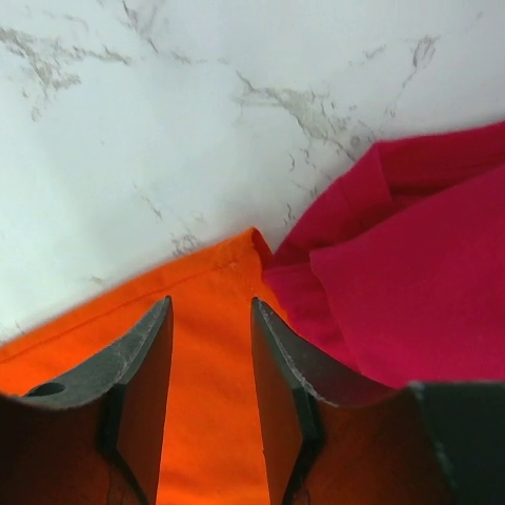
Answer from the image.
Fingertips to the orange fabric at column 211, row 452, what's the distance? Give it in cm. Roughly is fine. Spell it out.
ten centimetres

